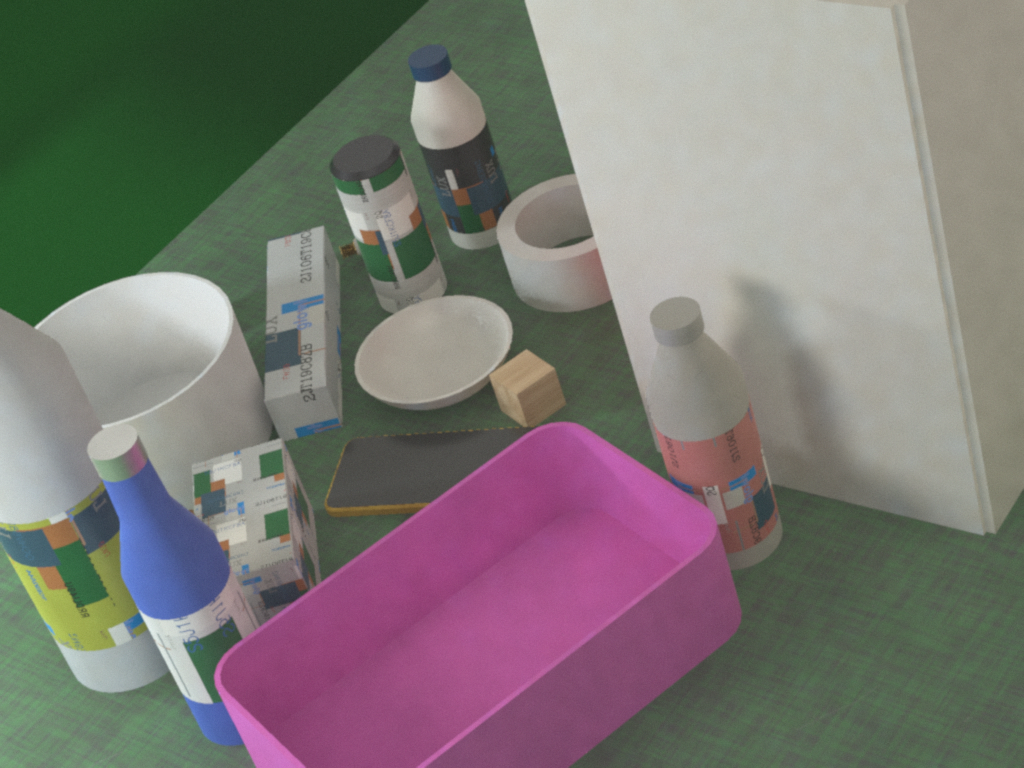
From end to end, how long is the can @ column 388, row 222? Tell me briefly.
13 centimetres end to end.
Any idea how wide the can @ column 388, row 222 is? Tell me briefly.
5 centimetres wide.
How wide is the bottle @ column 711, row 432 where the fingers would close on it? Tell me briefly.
My estimate is 6 centimetres.
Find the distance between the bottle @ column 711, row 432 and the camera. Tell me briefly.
Approximately 135 centimetres.
